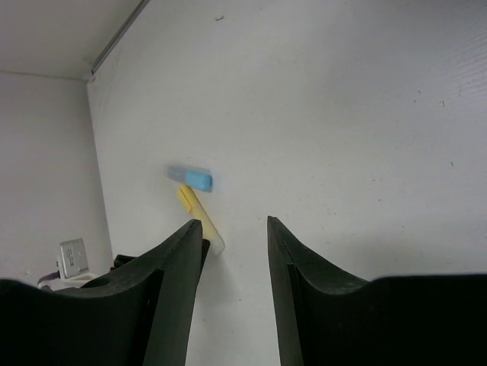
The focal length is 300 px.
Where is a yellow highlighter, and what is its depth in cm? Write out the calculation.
Pixel: (186, 196)
Endpoints: (181, 187), (220, 252)
Size in pixels = sqrt((220 - 181)^2 + (252 - 187)^2) = 76 px
Real size ≈ 11.3 cm
Depth = focal length * real size / size in pixels = 300 * 11.3 / 76 = 44.6 cm
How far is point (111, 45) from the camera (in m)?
0.625
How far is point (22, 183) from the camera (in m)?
0.680
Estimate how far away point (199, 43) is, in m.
0.407
